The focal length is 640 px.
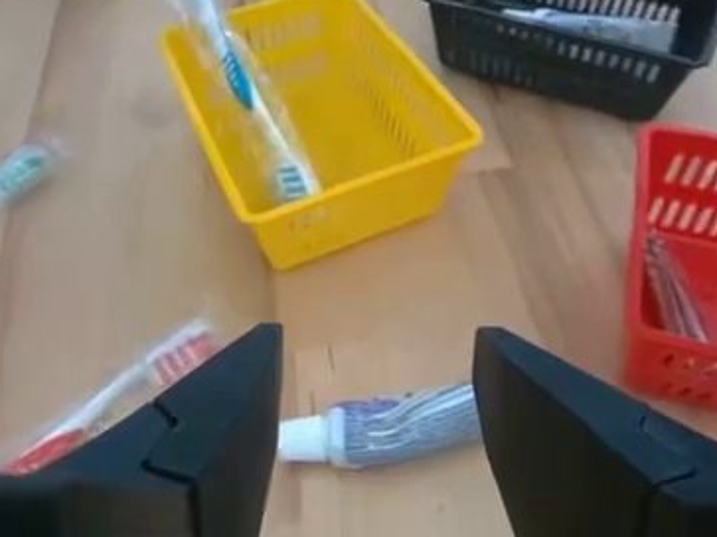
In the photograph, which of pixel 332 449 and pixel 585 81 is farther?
pixel 585 81

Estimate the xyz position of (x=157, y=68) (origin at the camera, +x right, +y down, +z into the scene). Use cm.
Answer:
(-13.3, -13.2, 41.0)

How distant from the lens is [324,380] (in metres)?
0.28

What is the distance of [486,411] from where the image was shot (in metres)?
0.10

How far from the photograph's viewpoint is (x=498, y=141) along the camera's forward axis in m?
0.36

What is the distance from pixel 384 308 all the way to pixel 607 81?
0.596 feet

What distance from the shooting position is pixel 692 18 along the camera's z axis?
1.233 ft

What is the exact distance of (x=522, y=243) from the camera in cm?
31.8

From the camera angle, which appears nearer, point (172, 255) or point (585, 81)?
point (172, 255)

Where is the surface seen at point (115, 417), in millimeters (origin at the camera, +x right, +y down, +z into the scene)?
(-102, 62, 267)

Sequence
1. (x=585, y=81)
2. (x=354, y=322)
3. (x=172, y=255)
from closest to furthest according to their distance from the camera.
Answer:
(x=354, y=322) → (x=172, y=255) → (x=585, y=81)

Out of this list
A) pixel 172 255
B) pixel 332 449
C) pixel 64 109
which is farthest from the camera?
pixel 64 109

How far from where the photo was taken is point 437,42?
15.09 inches

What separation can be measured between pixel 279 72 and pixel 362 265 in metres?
0.14

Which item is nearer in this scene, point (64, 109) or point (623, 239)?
point (623, 239)

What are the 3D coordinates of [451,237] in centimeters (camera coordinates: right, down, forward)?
(4.6, -1.5, 32.1)

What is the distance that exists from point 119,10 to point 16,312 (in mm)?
262

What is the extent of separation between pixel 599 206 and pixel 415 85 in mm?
113

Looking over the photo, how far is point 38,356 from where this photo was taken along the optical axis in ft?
0.94

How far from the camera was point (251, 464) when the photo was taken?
8.3 centimetres

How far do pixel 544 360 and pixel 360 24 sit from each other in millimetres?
299

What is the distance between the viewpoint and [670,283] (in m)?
0.28

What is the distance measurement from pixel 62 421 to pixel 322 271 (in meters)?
0.13
